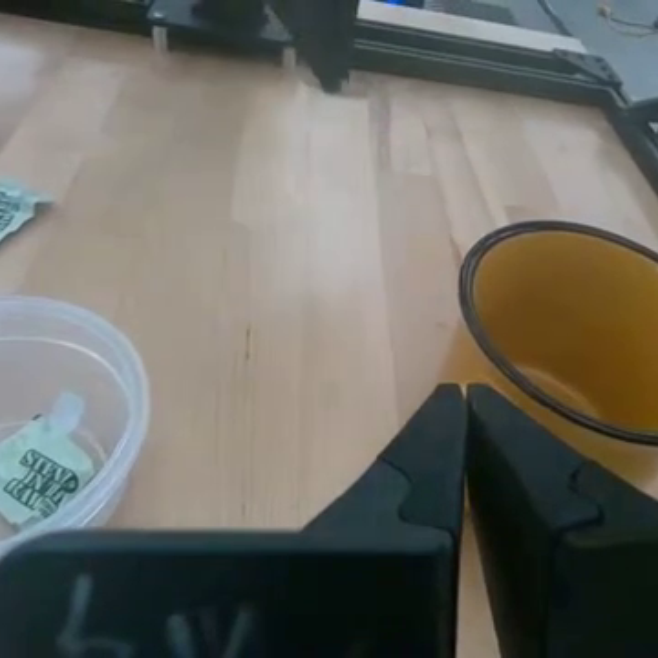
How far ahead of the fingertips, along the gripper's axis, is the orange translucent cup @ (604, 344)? 16.0cm.
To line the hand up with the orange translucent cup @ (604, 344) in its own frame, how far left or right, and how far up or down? Right by 8.2cm, then down by 4.7cm.
